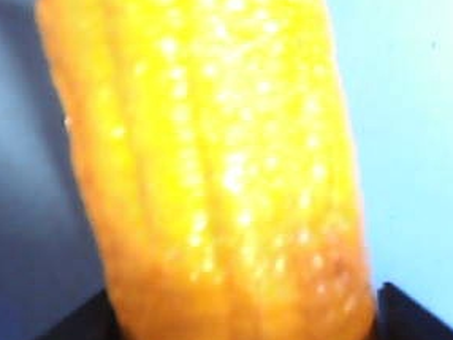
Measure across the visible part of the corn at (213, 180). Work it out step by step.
True size ≈ 4.2 cm
Edges: (88, 211), (351, 148)
Apparent size = √((351 − 88)² + (211 − 148)²) = 270 px
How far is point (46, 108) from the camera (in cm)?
15.9
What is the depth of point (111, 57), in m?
0.101
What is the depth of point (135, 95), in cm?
10.1
